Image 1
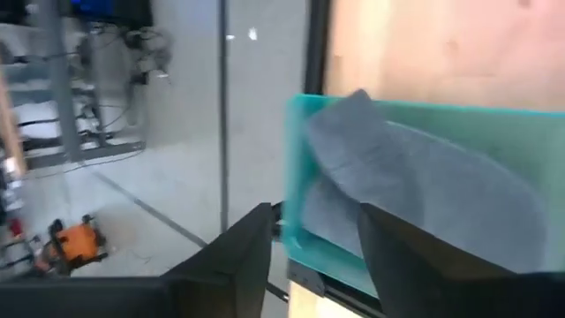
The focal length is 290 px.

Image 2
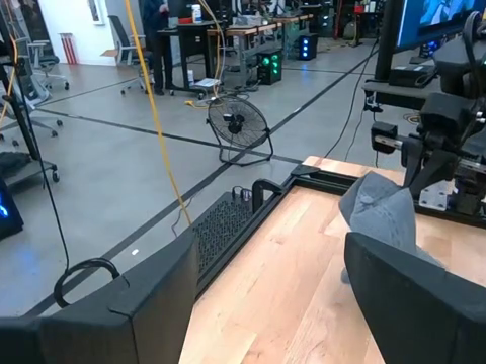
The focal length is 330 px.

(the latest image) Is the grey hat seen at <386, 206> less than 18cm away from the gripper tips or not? no
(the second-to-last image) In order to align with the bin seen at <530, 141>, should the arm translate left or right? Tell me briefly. From what I can see, right.
